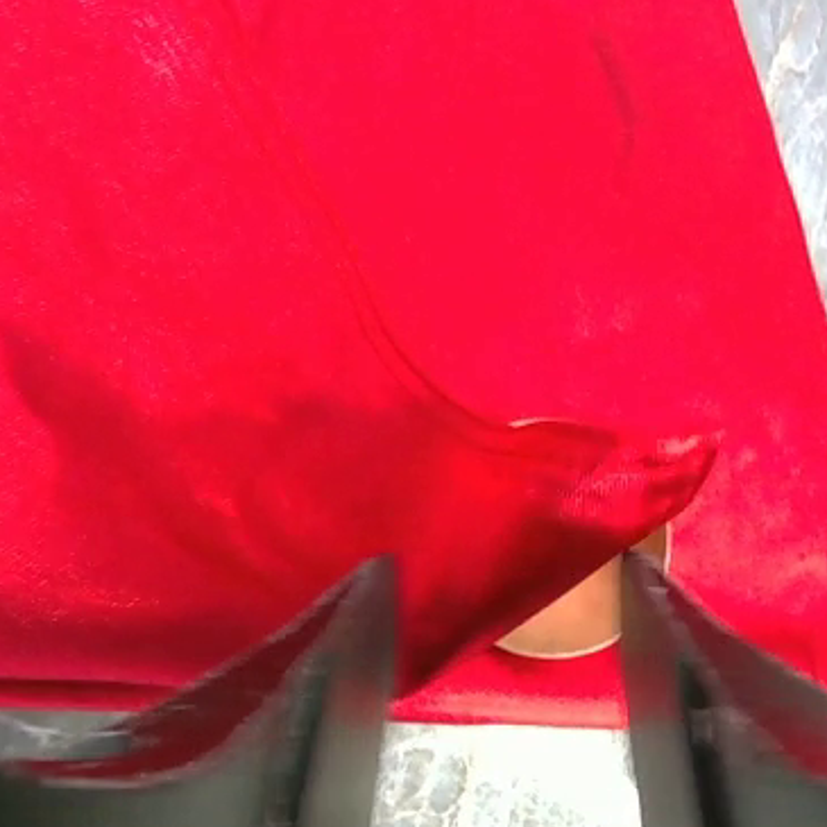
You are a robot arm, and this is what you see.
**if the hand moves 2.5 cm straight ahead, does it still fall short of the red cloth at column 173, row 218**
Yes

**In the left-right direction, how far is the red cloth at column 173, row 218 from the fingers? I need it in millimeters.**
Left 53 mm

